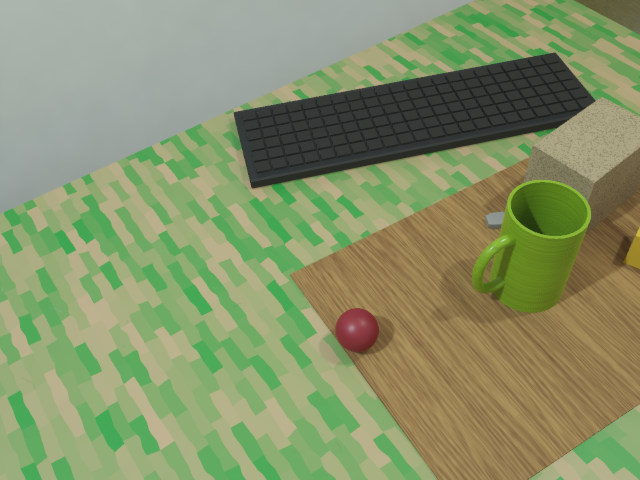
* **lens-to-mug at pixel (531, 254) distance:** 22.8 inches.
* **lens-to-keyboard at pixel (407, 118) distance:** 32.0 inches.
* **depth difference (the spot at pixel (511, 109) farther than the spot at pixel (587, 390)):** 9.0 inches.
